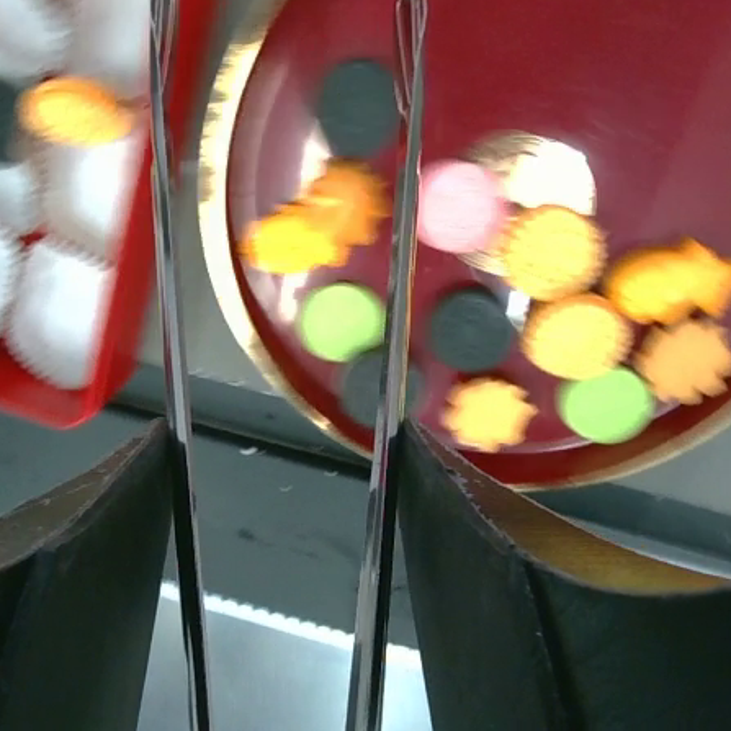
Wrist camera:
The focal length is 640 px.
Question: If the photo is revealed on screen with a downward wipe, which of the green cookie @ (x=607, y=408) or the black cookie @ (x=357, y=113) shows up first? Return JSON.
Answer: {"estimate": "the black cookie"}

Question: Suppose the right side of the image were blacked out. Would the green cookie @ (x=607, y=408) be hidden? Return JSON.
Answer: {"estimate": "yes"}

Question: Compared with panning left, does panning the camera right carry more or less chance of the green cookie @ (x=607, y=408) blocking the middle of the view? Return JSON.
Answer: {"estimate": "more"}

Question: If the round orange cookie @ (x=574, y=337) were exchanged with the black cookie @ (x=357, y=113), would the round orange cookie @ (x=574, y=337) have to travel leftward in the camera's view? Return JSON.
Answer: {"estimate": "yes"}

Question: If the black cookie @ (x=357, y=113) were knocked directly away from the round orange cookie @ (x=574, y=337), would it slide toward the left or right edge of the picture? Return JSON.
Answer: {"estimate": "left"}

